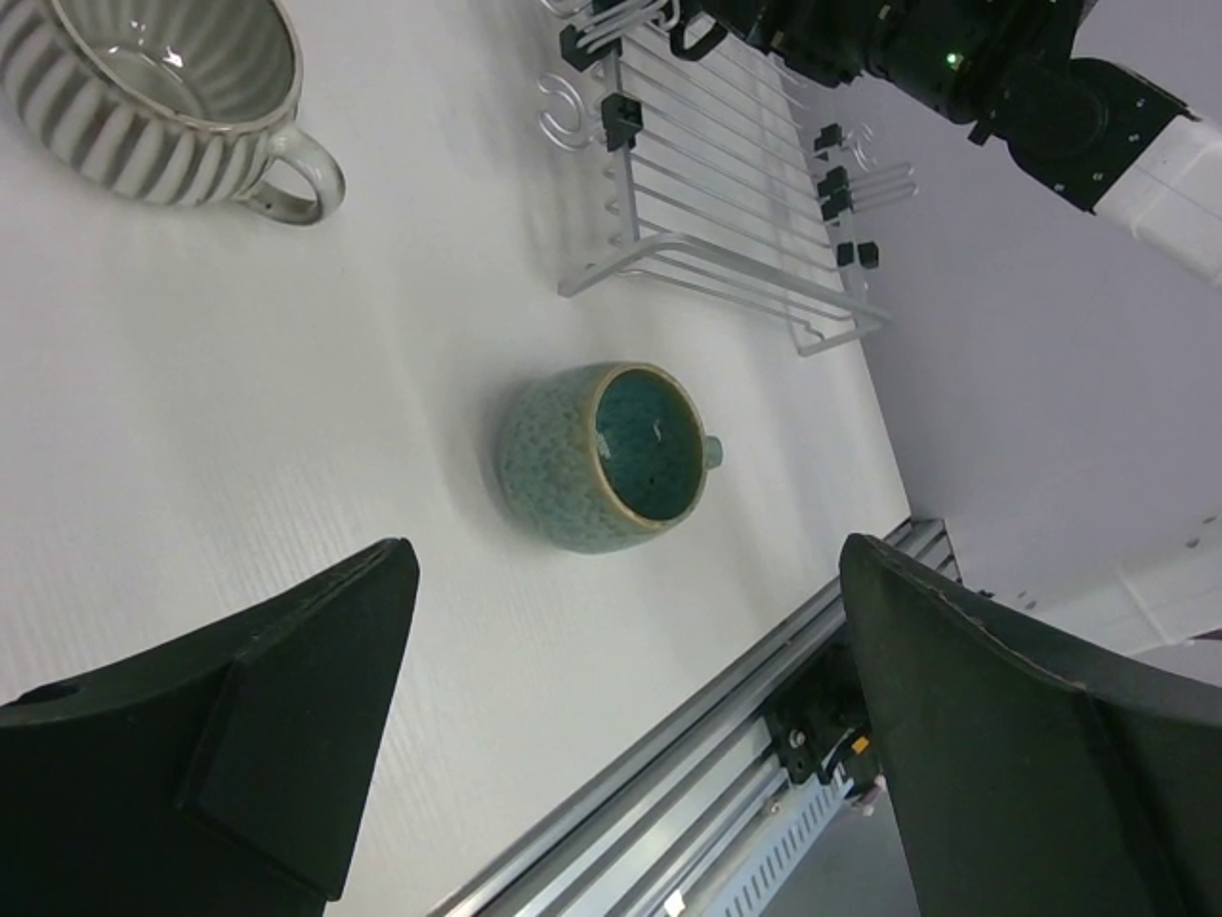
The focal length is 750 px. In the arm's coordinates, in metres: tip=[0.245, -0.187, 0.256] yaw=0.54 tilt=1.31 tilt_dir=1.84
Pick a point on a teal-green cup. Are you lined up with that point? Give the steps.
Teal-green cup: at (642, 449)
Going straight down, the gripper lands at: (234, 638)
Gap right in the image ~ 0.195 m
Gap up in the image ~ 0.120 m
Image right, in the arm's axes = (cos(yaw), sin(yaw)) = (cos(0.54), sin(0.54)) = (0.858, 0.514)
Image up, in the arm's axes = (-sin(yaw), cos(yaw)) = (-0.514, 0.858)
Move = gap right * image right + gap up * image up = 0.195 * (0.858, 0.514) + 0.120 * (-0.514, 0.858) = (0.106, 0.203) m
New position = tip + move = (0.245, -0.187) + (0.106, 0.203) = (0.351, 0.016) m
Length of the move = sqrt(0.106**2 + 0.203**2) = 0.229 m
Lined up (within 0.02 m)? 0.229 >= 0.02, so no
